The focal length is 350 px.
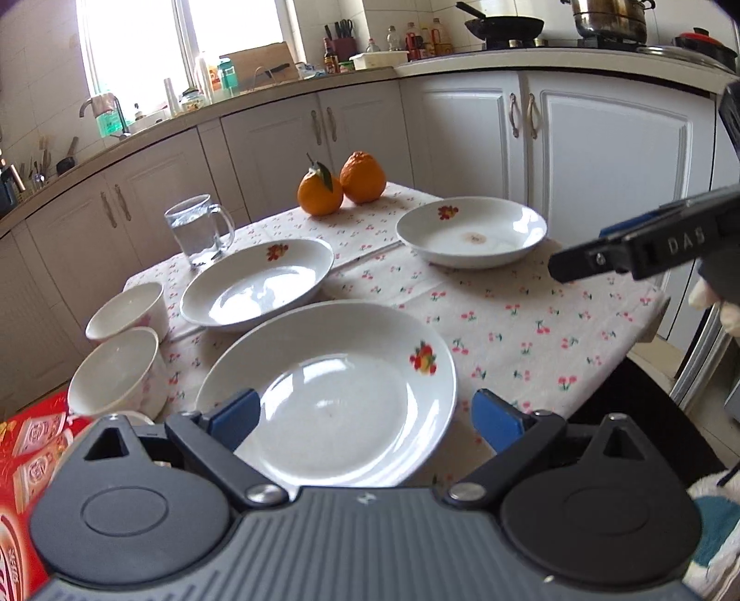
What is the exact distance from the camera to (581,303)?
284 mm

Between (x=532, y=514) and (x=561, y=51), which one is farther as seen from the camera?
(x=561, y=51)

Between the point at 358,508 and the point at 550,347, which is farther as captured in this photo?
the point at 550,347

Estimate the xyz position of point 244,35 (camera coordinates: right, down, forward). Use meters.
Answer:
(-0.633, -1.428, 1.274)

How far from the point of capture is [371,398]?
239 mm

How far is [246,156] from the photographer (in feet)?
3.656

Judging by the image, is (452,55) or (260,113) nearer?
(452,55)

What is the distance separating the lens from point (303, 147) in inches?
47.43

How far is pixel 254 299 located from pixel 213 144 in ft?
3.147

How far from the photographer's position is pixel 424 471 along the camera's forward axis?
0.618 feet

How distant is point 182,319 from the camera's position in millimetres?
380

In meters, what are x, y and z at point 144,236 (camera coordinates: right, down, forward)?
(-0.809, -0.271, 1.045)

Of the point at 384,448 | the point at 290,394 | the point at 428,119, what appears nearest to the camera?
the point at 384,448

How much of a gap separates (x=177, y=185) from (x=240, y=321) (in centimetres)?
103.3

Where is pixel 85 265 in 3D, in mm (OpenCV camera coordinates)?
(-1037, -170, 952)

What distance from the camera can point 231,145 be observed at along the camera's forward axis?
1066 millimetres

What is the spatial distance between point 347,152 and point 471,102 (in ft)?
1.781

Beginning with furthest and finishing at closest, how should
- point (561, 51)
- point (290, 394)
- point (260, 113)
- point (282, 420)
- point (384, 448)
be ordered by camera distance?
point (260, 113) > point (561, 51) > point (290, 394) > point (282, 420) > point (384, 448)

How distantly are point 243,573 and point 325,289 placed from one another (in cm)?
34.5

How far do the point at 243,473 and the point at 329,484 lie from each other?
140 mm

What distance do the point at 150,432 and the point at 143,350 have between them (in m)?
0.248

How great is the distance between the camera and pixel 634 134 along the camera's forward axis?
0.570 meters

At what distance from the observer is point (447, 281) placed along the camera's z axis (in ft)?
1.155
